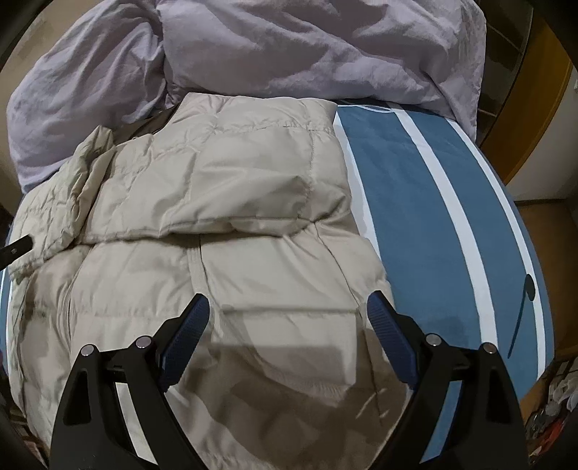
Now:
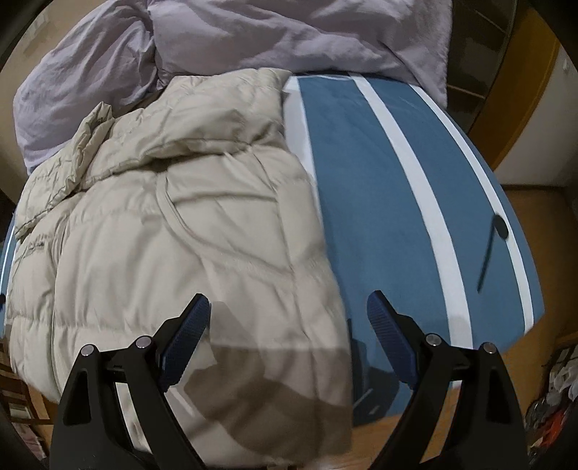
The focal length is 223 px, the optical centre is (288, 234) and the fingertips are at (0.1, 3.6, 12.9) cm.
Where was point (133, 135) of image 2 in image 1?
[144, 182]
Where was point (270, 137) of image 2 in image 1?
[339, 216]
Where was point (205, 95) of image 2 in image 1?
[245, 139]
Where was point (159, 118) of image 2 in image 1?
[181, 166]
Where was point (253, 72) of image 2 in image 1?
[299, 105]
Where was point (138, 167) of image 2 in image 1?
[158, 238]
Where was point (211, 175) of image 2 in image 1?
[270, 272]
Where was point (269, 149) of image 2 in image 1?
[339, 234]
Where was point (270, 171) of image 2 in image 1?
[350, 274]
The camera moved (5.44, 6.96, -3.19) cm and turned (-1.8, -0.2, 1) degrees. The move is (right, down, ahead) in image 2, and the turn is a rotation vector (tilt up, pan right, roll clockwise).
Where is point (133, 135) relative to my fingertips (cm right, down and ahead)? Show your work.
Match in image 1: (144, 182)
Lens distortion: too large to triangulate
Depth by eye ≈ 19.7 cm
Right of the camera ≈ -18.3 cm
Down from the camera ≈ -11.8 cm
Offset = (right, down, depth) - fingertips = (-18.3, -11.8, 19.7) - (0.1, 3.6, 12.9) = (-18.4, -15.4, 6.8) cm
Is that point where the fingertips would close? no
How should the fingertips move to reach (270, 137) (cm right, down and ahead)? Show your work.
Match in image 1: (339, 216)
Lens distortion: too large to triangulate
Depth by eye ≈ 19.0 cm
Right of the camera ≈ -1.6 cm
Down from the camera ≈ -8.9 cm
Offset = (right, down, depth) - fingertips = (-1.6, -8.9, 19.0) - (0.1, 3.6, 12.9) = (-1.7, -12.5, 6.1) cm
Is that point where the fingertips would close? no
